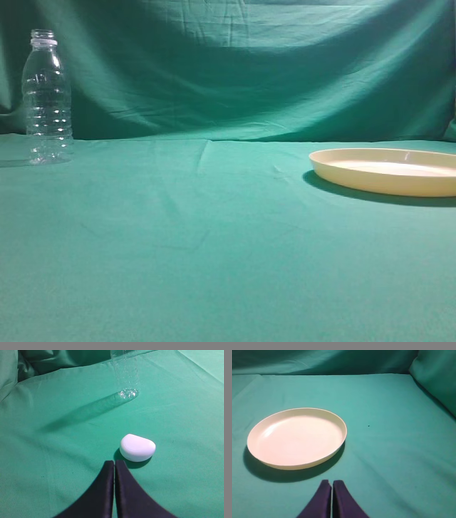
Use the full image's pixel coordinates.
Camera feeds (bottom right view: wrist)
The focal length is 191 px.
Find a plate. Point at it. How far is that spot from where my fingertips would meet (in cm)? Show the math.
Where the fingertips would meet: at (330, 476), depth ≈ 12.1 cm
Plate: at (297, 438), depth ≈ 38.5 cm
Forward = object depth - fingertip depth = 38.5 - 12.1 = 26.4 cm
Right of the fingertips ≈ -6.9 cm
Down from the fingertips ≈ -2.2 cm
Distance = sqrt(forward^2 + right^2 + down^2) = sqrt(26.4^2 + (-6.9)^2 + (-2.2)^2) = 27.4 cm
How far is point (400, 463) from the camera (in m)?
0.319
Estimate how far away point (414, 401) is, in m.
0.488
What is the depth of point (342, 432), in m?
0.381
